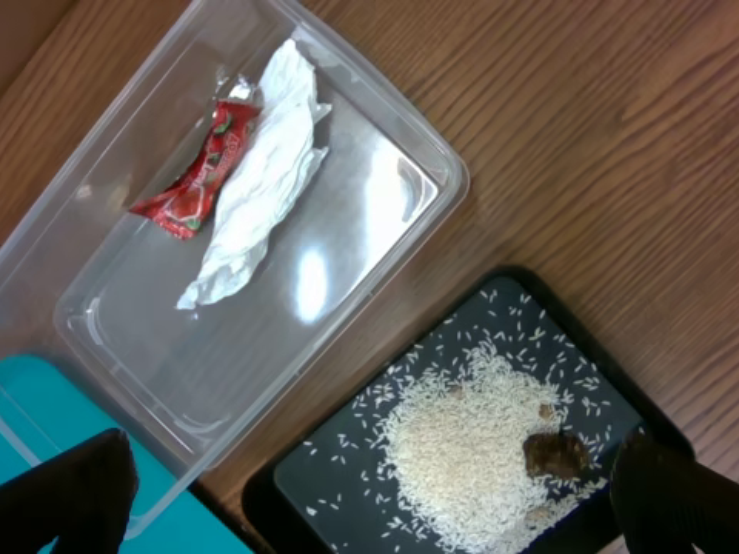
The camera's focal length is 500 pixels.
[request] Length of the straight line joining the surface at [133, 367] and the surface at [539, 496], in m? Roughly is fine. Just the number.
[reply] 0.34
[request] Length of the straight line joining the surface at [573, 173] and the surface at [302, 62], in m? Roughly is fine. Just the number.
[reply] 0.21
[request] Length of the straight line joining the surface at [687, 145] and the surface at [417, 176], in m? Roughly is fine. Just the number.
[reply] 0.19
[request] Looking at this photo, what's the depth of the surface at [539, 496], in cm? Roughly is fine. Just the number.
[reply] 37
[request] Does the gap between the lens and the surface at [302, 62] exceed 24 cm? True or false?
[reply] true
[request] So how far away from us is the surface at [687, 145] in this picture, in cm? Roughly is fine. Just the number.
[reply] 35
